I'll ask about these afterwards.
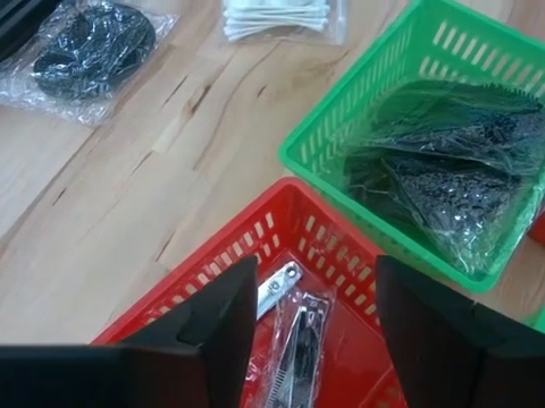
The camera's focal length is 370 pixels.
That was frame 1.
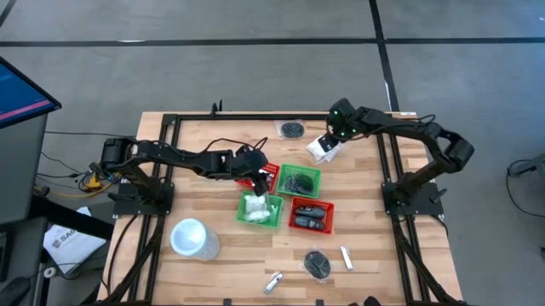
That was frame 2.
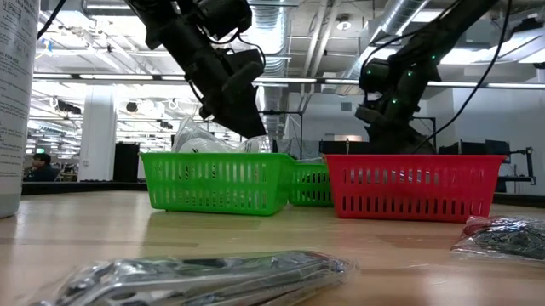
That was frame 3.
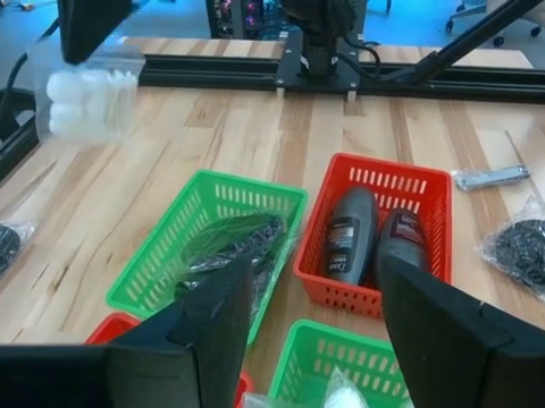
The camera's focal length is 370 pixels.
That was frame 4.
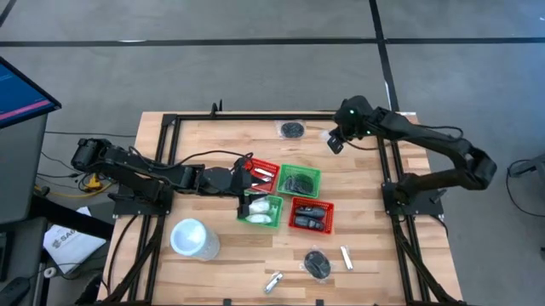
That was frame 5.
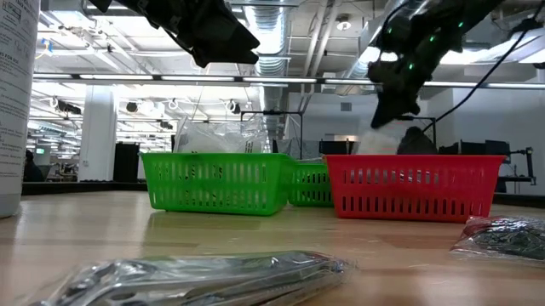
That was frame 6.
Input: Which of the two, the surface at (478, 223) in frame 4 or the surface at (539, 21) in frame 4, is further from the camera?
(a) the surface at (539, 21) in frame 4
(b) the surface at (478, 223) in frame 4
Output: a
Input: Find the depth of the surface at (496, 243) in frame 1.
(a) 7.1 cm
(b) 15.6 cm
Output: b
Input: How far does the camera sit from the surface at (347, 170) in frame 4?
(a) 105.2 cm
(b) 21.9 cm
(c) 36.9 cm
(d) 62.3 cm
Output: c
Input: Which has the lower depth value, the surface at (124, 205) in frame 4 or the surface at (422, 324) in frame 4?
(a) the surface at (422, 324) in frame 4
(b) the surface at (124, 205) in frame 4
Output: a
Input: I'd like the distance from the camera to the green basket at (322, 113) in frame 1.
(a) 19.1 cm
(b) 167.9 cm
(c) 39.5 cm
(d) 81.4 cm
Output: a
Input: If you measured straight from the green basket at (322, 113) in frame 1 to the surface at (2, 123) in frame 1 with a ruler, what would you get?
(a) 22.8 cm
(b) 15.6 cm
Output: a
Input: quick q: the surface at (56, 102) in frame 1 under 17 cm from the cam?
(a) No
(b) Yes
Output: a
